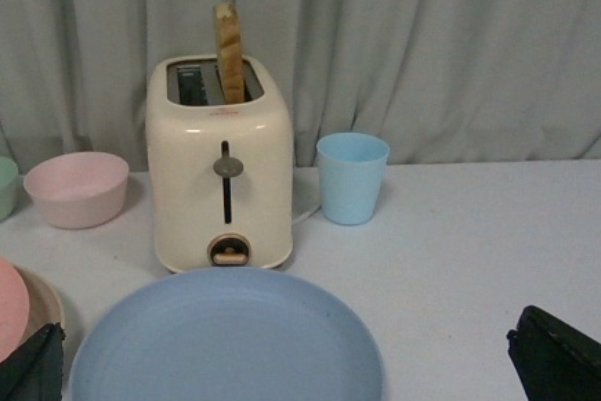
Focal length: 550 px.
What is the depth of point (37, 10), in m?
0.59
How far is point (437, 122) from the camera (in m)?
0.69
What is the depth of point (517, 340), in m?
0.10
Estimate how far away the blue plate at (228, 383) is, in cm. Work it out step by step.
Actual span ≈ 21.9 cm
Edges: (71, 389), (382, 389)
Span in the image = 382 - 71 = 311 px
Depth = focal length × actual span / span in the image = 550 × 21.9 / 311 = 38.7 cm
